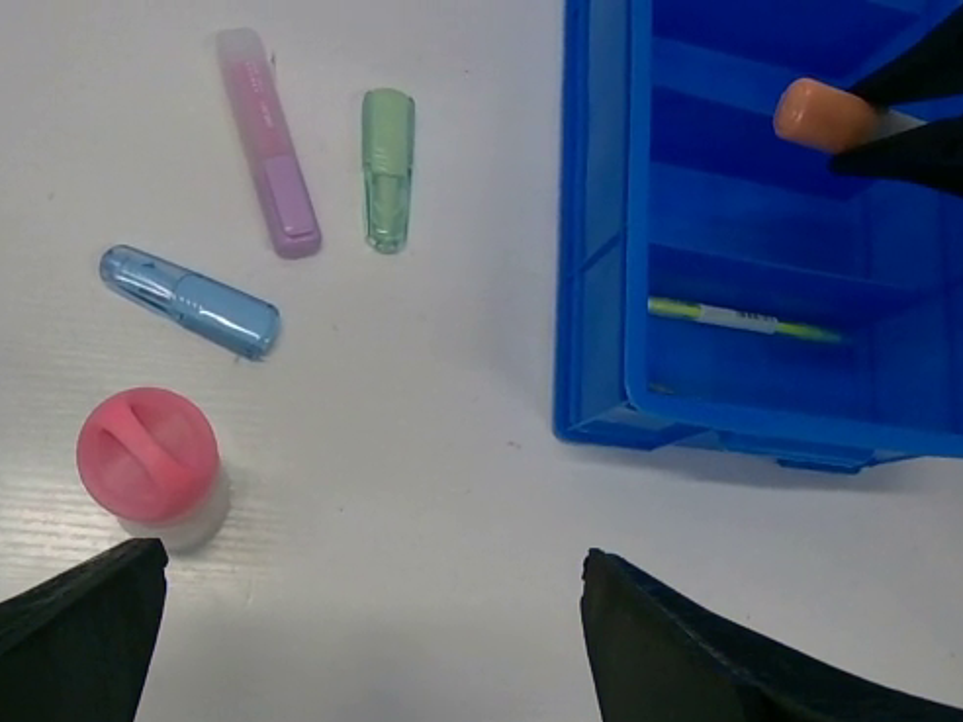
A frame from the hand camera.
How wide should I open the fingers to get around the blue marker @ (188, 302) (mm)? 25
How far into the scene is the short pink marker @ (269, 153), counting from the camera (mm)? 372
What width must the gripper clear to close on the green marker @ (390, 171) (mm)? 25
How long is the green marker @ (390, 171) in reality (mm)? 87
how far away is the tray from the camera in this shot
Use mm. 364
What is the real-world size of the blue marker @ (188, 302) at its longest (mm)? 86
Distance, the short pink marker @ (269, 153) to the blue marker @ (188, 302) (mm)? 87
